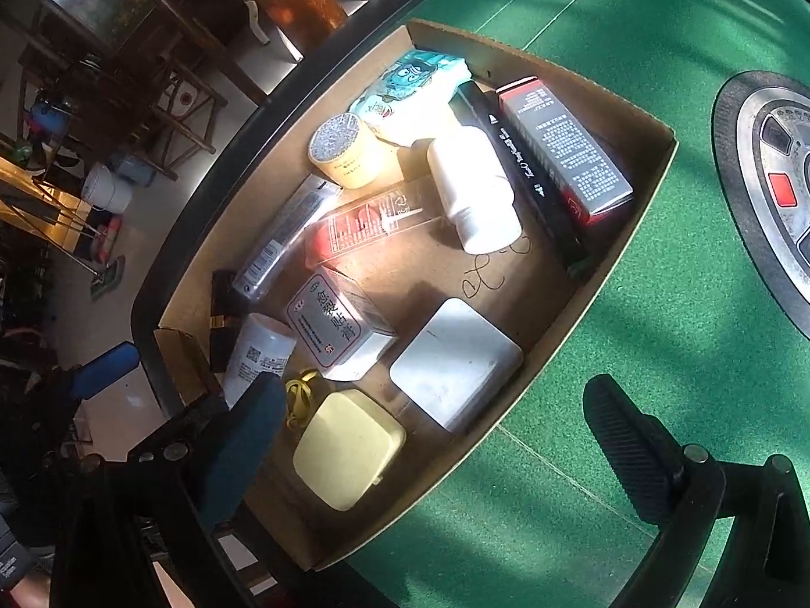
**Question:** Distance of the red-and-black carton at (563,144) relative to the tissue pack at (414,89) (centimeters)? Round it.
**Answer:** It's about 11 cm.

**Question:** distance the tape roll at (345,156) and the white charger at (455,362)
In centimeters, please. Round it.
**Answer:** Roughly 13 cm.

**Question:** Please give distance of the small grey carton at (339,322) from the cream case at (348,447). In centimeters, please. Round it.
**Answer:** 6 cm

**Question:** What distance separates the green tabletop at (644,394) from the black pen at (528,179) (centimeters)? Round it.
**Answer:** My estimate is 13 cm.

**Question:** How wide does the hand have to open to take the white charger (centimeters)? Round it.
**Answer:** I'd estimate 4 cm.

